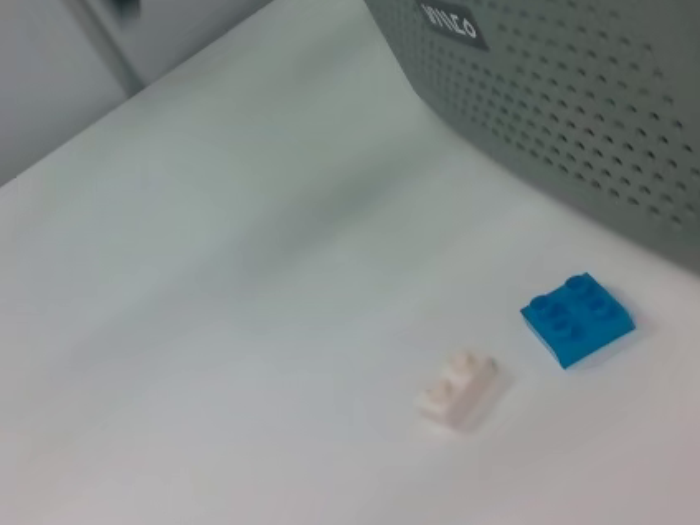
[request] For a narrow frame that holds only half the photo, right or left, which half should go in so the blue block located at 575,319 is excluded?
[reply] Left
[request] To slide the blue block located at 575,319 toward the centre of the photo, which side of it should you push on, left or right?
[reply] Right
